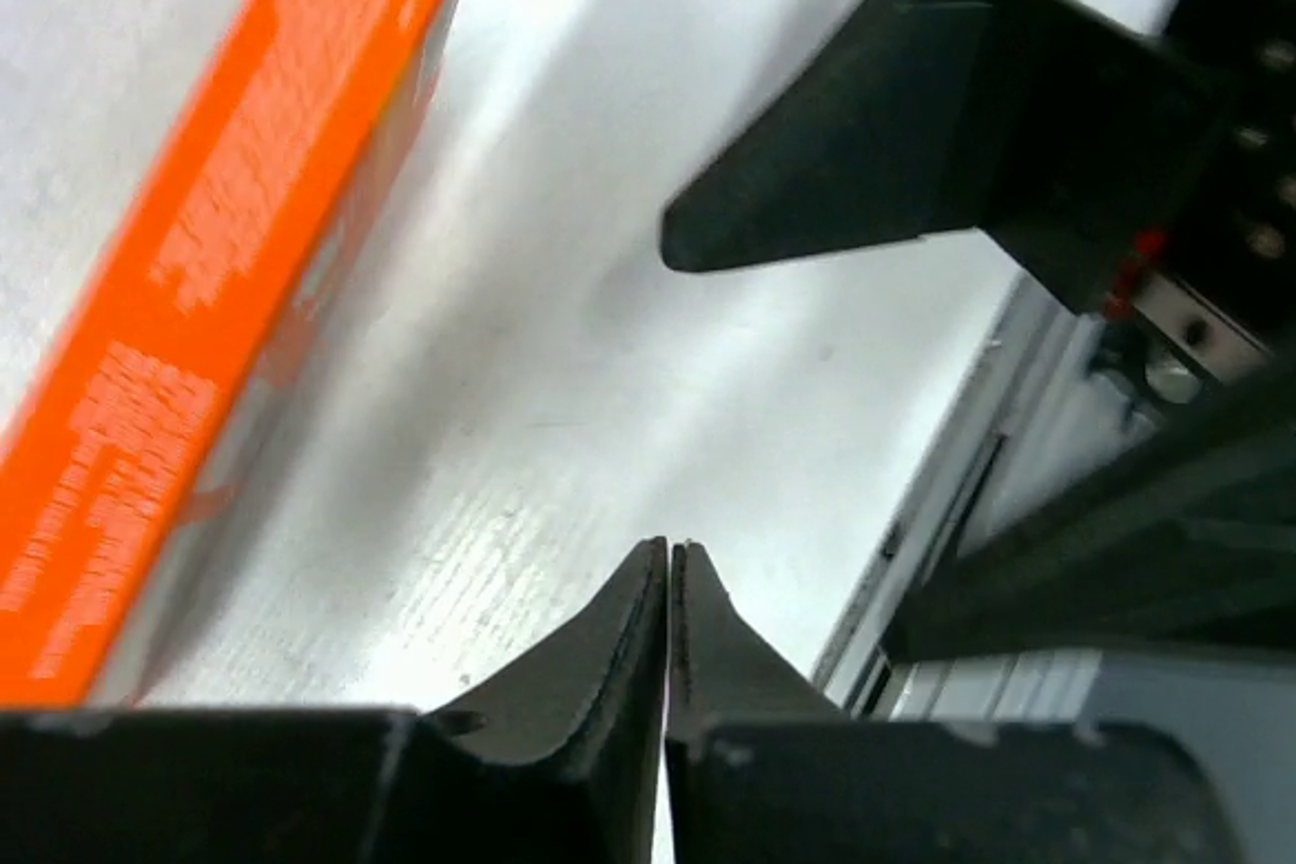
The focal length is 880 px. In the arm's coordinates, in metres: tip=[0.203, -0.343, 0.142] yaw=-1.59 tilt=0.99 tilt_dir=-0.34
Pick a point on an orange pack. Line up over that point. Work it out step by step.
Orange pack: pixel (105, 563)
Spot straight below the gripper: (512, 525)
Error right in the picture ≈ -0.085 m
Error up in the picture ≈ -0.001 m
Picture right, in the arm's axes = (cos(yaw), sin(yaw)) = (cos(-1.59), sin(-1.59)) = (-0.019, -1.000)
Picture up, in the arm's axes = (-sin(yaw), cos(yaw)) = (1.000, -0.019)
Move = error right × picture right + error up × picture up = -0.085 × (-0.019, -1.000) + (-0.001) × (1.000, -0.019) = (0.001, 0.085) m
Goal = tip + move = (0.203, -0.343) + (0.001, 0.085) = (0.204, -0.258) m
Length of the move = √(0.001² + 0.085²) = 0.085 m
Lined up before the move (within 0.02 m)? 0.085 ≥ 0.02, so no
